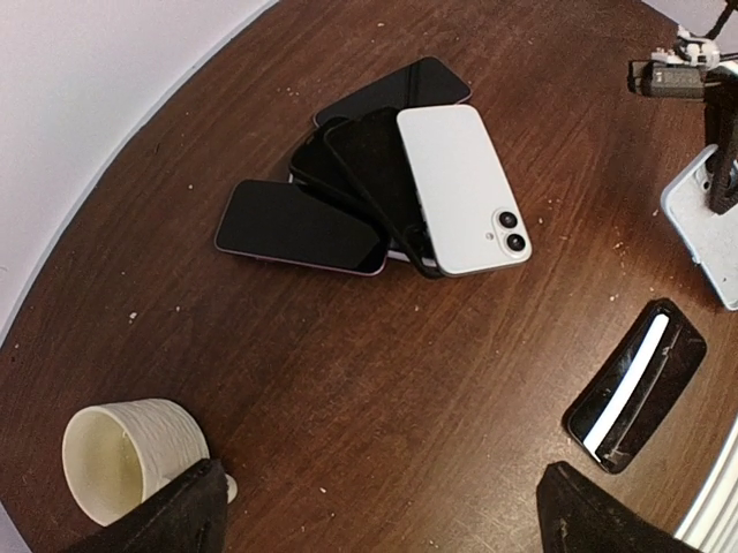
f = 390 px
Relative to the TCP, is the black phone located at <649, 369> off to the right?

Yes

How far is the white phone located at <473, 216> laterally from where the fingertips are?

Estimate: 6.3 cm to the right.

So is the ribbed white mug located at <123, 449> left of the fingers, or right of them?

Hmm, left.

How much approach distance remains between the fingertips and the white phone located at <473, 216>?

20.0 cm in the pointing direction.

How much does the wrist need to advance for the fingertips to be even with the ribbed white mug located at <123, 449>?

That'd be 12.7 cm.

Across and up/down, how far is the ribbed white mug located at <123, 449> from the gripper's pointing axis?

You'd move 23.2 cm to the left and 15.9 cm down.

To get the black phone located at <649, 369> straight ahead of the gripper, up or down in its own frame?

In the end effector's frame, pointing straight at the black phone located at <649, 369> requires the gripper to move down.

